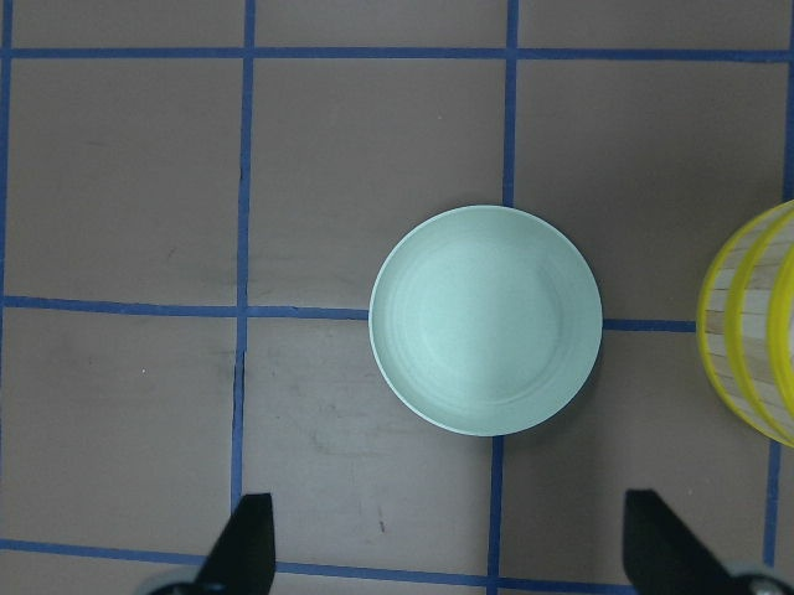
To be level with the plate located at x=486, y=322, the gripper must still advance 14.2 inches.
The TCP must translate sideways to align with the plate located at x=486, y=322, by 2.6 inches to the right.
